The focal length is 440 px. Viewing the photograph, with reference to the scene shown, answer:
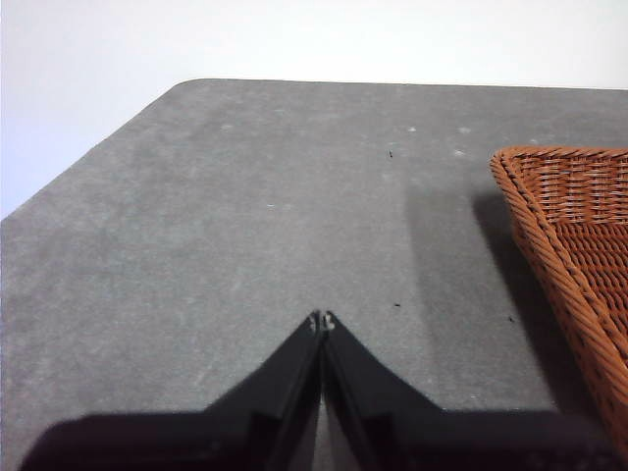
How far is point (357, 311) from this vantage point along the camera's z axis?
0.965 feet

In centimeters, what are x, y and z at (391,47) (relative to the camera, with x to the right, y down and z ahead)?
(10.7, -28.9, 68.4)

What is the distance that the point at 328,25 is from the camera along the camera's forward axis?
67.0 centimetres

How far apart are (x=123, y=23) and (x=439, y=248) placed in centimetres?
61.5

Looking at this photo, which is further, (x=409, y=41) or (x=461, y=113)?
(x=409, y=41)

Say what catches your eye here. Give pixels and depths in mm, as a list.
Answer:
- brown wicker basket (579, 226): 360 mm

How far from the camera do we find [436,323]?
11.30 inches

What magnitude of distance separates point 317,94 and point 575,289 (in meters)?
0.528

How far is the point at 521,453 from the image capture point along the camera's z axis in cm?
5.2

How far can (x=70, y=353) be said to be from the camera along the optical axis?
263 millimetres

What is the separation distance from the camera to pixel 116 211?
39.1 centimetres

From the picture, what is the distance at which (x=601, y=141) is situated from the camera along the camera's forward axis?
52.6 cm

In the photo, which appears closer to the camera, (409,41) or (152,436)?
(152,436)

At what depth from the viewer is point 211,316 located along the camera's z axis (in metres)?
0.289

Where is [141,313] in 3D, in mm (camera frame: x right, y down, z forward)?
(-117, 50, 291)

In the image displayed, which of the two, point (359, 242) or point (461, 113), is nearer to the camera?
point (359, 242)

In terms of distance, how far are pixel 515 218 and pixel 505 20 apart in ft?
1.628

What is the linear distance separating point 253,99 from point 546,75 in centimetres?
45.4
